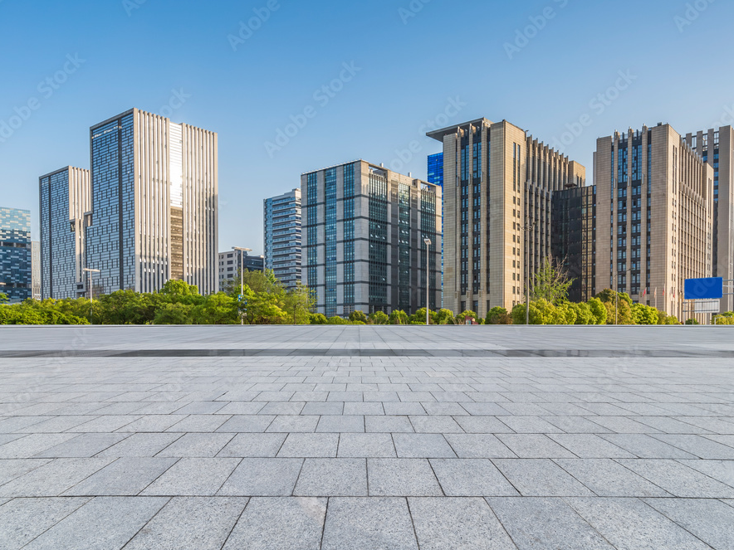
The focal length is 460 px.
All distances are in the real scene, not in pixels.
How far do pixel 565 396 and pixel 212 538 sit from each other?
223 inches

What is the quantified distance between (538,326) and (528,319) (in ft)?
26.9

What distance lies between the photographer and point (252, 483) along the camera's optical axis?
342 cm

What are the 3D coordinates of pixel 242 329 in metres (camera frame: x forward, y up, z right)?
(30.38, -3.67, -8.28)

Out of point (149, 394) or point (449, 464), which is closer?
point (449, 464)

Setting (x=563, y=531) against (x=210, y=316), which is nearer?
(x=563, y=531)

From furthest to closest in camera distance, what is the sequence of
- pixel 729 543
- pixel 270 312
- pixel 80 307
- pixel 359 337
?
pixel 80 307, pixel 270 312, pixel 359 337, pixel 729 543

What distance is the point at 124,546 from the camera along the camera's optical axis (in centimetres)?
253

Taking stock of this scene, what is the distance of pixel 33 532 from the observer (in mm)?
2677

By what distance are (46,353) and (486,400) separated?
12211mm

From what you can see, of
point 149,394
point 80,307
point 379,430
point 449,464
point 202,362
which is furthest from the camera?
point 80,307

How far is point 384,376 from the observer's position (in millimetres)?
8641

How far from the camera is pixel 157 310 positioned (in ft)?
181

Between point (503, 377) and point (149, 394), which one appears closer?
point (149, 394)

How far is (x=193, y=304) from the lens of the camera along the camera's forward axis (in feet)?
180

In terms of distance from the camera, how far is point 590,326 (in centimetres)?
4166

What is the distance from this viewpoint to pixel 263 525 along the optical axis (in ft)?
9.06

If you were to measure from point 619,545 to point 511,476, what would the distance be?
1049 millimetres

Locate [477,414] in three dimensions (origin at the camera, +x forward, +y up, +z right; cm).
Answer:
(565, -171, 134)

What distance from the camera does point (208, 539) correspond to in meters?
2.60

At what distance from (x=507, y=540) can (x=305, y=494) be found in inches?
53.6

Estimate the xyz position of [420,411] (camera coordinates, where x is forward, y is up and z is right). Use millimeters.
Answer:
(5771, -1710, 667)

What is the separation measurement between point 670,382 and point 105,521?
862 cm
